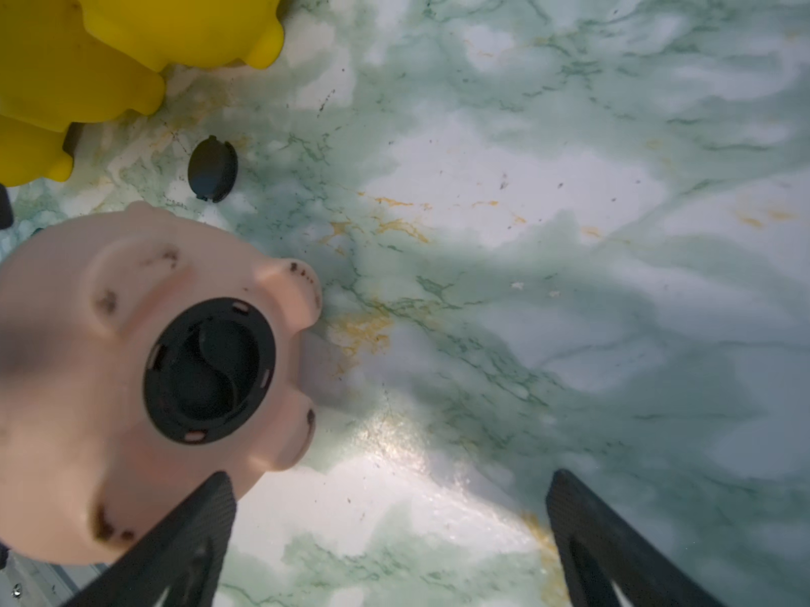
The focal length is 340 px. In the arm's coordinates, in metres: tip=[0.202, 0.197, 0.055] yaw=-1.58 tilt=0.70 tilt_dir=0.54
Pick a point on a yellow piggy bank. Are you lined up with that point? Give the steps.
Yellow piggy bank: at (192, 32)
Spot straight below the gripper: (430, 443)
Gap right in the picture ≈ -0.097 m
Gap up in the picture ≈ 0.167 m
Picture right, in the arm's axes = (cos(yaw), sin(yaw)) = (cos(-1.58), sin(-1.58)) = (-0.009, -1.000)
Picture up, in the arm's axes = (-sin(yaw), cos(yaw)) = (1.000, -0.009)
Move = gap right × picture right + gap up × picture up = -0.097 × (-0.009, -1.000) + 0.167 × (1.000, -0.009) = (0.168, 0.095) m
Target = tip + move = (0.202, 0.197) + (0.168, 0.095) = (0.370, 0.292) m
Distance to move = √(0.168² + 0.095²) = 0.193 m
Lined up (within 0.02 m)? 0.193 ≥ 0.02, so no
